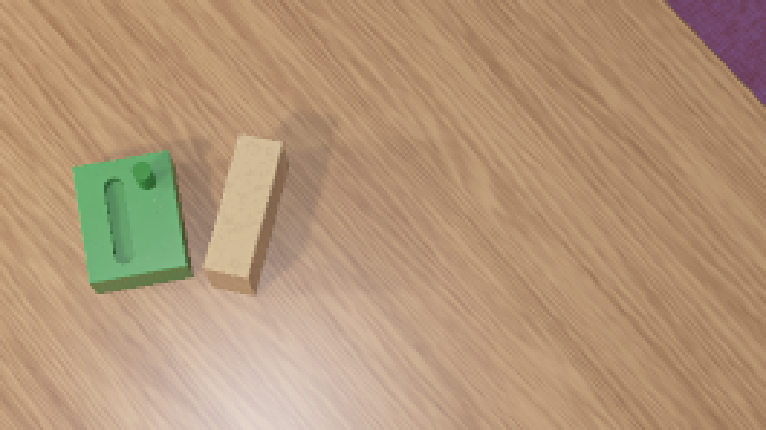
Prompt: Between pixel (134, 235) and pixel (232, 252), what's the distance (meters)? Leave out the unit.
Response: 0.07

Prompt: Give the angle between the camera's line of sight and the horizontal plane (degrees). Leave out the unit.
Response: 74

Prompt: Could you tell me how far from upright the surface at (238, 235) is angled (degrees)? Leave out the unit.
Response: 89

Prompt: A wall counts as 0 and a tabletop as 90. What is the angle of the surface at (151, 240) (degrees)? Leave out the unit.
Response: 90

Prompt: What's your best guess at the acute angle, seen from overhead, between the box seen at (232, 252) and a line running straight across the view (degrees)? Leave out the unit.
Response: 77

